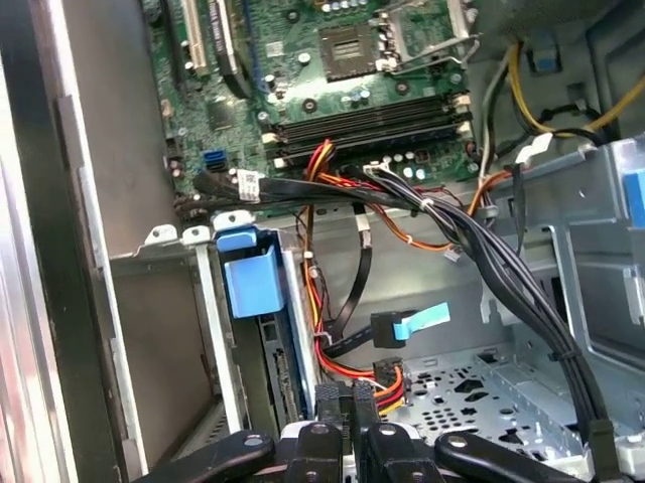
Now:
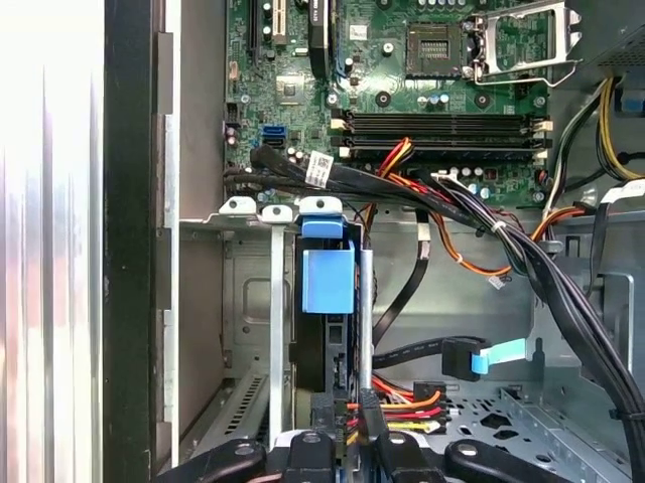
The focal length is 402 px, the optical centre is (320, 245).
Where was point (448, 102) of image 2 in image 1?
[371, 96]
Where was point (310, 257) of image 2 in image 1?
[232, 267]
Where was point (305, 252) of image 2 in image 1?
[226, 264]
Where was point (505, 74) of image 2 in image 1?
[418, 60]
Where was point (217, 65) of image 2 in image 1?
[150, 107]
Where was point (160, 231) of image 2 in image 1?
[94, 271]
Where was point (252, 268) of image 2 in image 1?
hidden
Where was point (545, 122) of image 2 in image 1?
[462, 96]
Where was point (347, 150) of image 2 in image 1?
[281, 160]
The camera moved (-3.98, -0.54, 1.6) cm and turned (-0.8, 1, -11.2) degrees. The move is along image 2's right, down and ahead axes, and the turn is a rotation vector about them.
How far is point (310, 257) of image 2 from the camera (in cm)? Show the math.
Same point in image 1: (232, 267)
Lens distortion: small
With the camera's turn undone = (232, 267) rotated by (0.8, -1, 11.2) degrees = (223, 243)
Parallax in x = 223 - 310 = -87 px
Pixels from centre = 223 - 320 = -97 px
Depth = (focal length * move right - pixels from centre * move ahead) / parallax = (402 * (-3.98) - (-97) * 1.6) / (-87) = (-1599.96 - (-155.2)) / (-87) = -1444.76 / (-87) = 16.6 cm
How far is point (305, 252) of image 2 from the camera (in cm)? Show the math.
Same point in image 1: (226, 264)
Lens distortion: small
With the camera's turn undone = (226, 264) rotated by (0.8, -1, 11.2) degrees = (217, 239)
Parallax in x = 217 - 305 = -88 px
Pixels from centre = 217 - 320 = -103 px
Depth = (focal length * move right - pixels from centre * move ahead) / parallax = (402 * (-3.98) - (-103) * 1.6) / (-88) = (-1599.96 - (-164.8)) / (-88) = -1435.16 / (-88) = 16.3 cm
